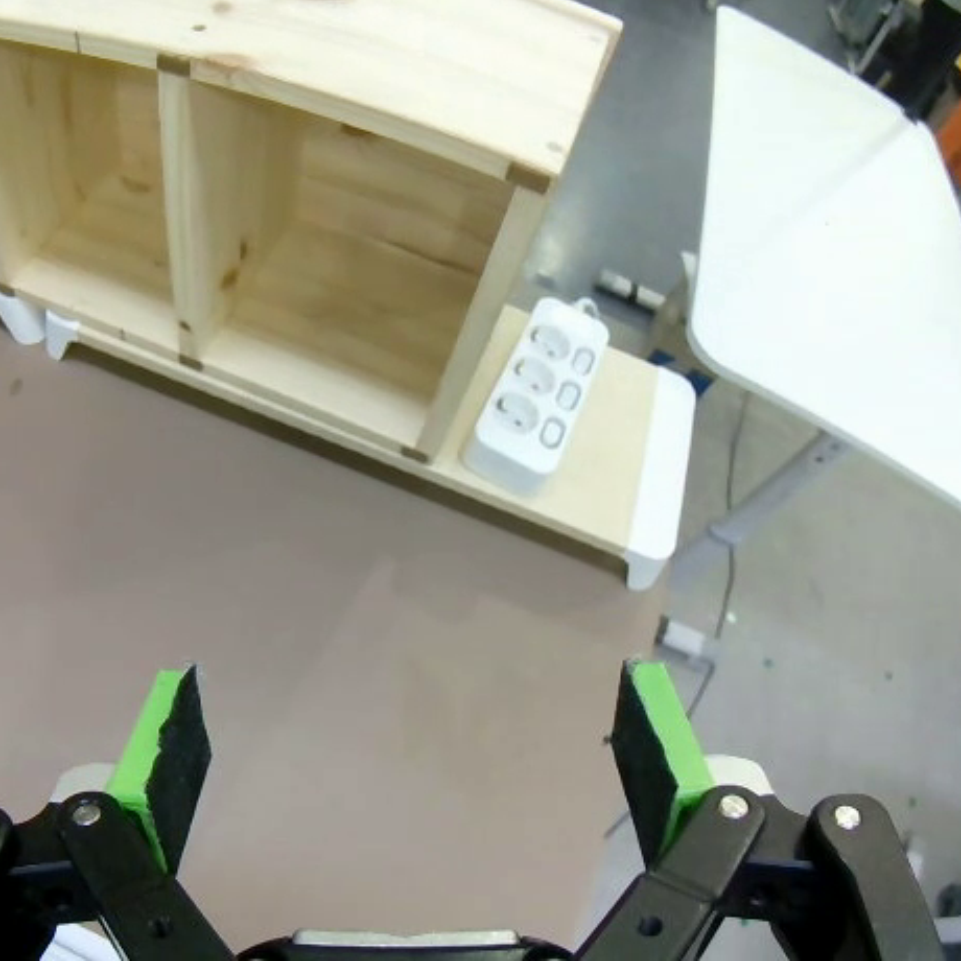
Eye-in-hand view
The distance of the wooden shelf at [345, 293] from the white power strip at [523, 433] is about 19 cm.
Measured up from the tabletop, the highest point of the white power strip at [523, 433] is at 9 cm.
